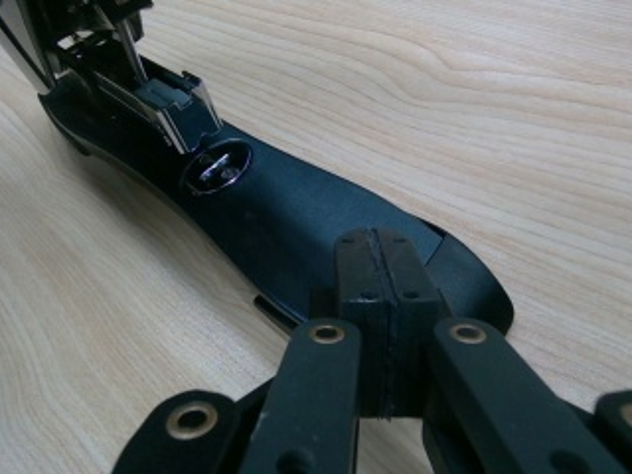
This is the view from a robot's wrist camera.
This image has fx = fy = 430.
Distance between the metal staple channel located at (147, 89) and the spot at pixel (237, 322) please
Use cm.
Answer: 8.2 centimeters.
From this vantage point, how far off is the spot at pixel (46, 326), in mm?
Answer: 151 millimeters.
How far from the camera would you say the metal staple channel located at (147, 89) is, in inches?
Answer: 5.7 inches.
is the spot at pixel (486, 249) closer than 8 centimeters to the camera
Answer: No.
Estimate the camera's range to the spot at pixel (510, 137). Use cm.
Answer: 15.7 centimeters.
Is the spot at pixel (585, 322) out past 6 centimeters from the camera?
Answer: Yes.
